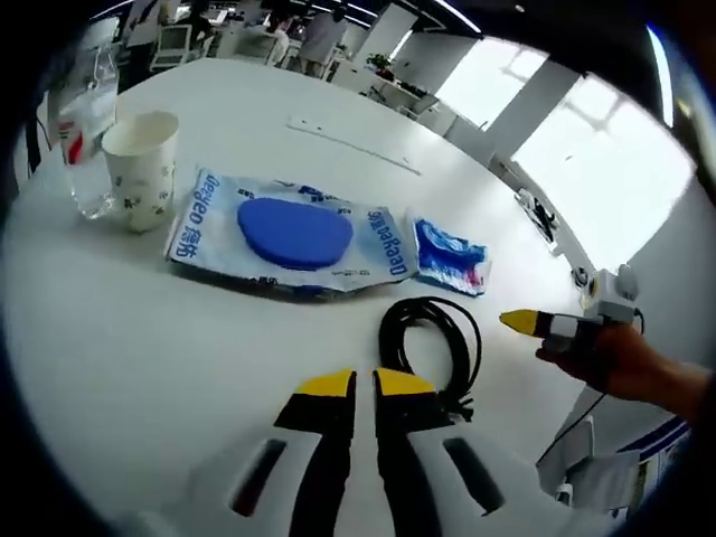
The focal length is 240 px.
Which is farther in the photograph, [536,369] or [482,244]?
[482,244]

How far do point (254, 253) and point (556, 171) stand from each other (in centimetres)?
286.7

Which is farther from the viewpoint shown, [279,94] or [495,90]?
[495,90]

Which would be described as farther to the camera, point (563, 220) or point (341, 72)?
point (341, 72)

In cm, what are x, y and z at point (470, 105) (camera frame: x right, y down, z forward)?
(168.2, -256.0, 283.8)

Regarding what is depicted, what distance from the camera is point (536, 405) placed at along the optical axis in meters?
0.230

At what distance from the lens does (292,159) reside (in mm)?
280

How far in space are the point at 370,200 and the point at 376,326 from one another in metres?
0.176

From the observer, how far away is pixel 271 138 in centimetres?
28.9

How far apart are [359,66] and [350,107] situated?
265.2cm

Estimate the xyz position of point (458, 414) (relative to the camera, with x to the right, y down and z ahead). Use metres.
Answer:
(0.085, 0.135, 0.173)

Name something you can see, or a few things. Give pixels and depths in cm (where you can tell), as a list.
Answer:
- black coiled cable (431, 347)
- clear plastic bottle (84, 134)
- blue lid (293, 233): 19.3 cm
- small blue tissue packet (451, 255): 28.7 cm
- paper cup (142, 168)
- thin white strip (352, 145): 39.1 cm

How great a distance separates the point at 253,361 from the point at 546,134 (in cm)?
316.4

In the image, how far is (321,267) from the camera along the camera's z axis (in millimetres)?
193

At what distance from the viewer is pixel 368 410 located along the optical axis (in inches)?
5.82

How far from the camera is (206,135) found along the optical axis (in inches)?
9.01

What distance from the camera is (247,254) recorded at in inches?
6.48

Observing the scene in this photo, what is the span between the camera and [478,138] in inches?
54.84
